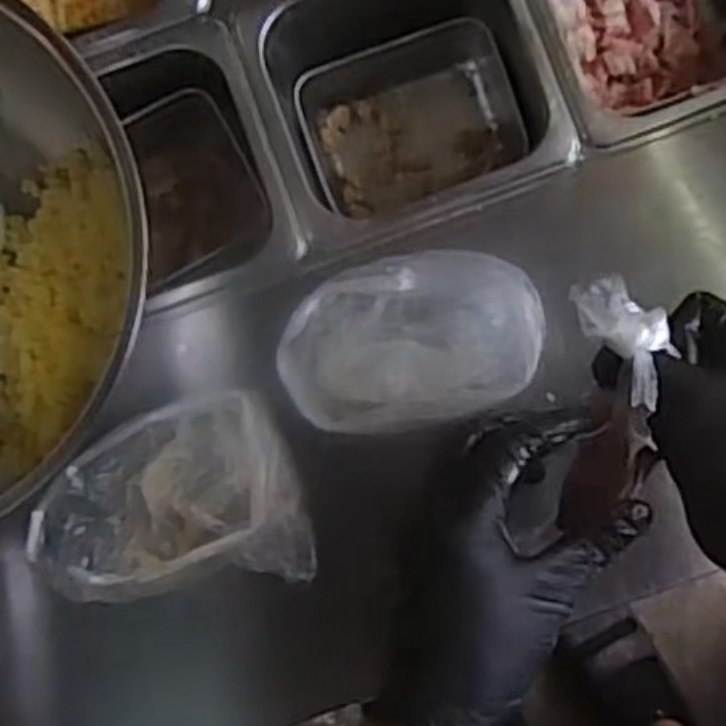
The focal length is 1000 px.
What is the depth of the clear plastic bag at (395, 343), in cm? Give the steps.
Opposite edges: (276, 370), (546, 321)
Real size ≈ 16.0 cm
Size in pixels = √((546 − 276)² + (370 − 321)²) = 274 px
Depth = focal length × real size ÷ size in pixels = 1000 × 16.0 ÷ 274 = 58.4 cm
